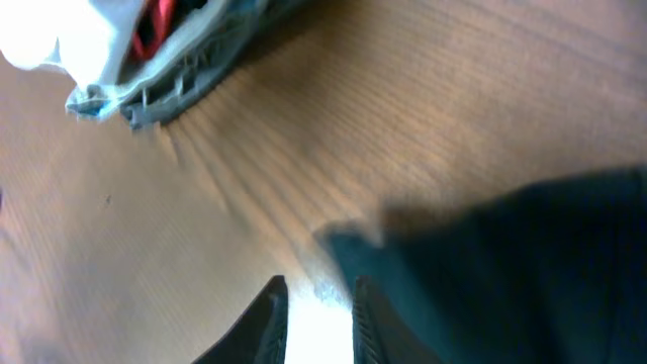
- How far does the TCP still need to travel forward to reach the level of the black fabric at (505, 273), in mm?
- approx. 58 millimetres
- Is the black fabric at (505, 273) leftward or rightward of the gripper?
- right
